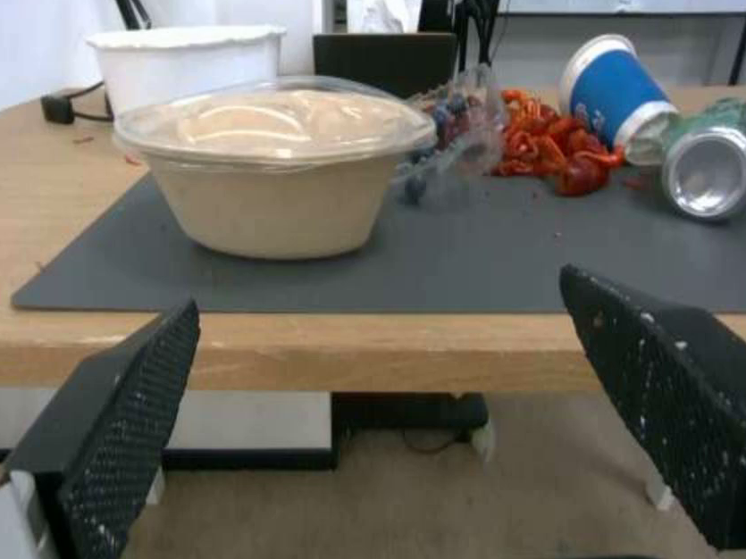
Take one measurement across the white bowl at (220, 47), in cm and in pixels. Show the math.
Real size ≈ 19.9 cm
Opposite edges: (103, 75), (284, 32)
Size in pixels = √((284 - 103)² + (75 - 32)²) = 186 px
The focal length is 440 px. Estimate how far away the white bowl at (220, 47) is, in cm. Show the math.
Distance from the camera = focal length · real size / size in pixels = 440 · 19.9 / 186 = 47.1 cm
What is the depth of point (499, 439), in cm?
122.7
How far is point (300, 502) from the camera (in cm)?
107.2
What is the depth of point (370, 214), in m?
0.279
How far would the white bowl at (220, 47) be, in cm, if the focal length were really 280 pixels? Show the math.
Distance from the camera = focal length · real size / size in pixels = 280 · 19.9 / 186 = 30.0 cm
